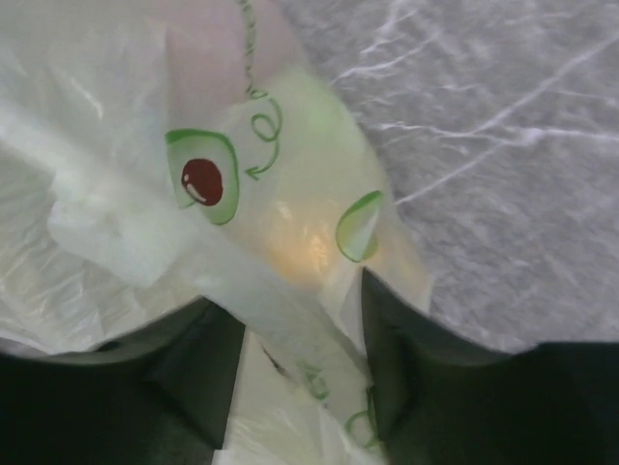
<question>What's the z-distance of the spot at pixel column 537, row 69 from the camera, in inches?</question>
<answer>11.4 inches</answer>
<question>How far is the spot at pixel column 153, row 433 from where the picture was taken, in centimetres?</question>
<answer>6.6 centimetres</answer>
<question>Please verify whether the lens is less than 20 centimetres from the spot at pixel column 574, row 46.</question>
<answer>nope</answer>
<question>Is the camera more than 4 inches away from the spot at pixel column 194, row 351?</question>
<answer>nope</answer>
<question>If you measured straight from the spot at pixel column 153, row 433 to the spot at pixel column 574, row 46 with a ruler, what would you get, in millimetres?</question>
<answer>363 millimetres</answer>
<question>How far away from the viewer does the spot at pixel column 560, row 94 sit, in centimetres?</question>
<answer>29.4 centimetres</answer>
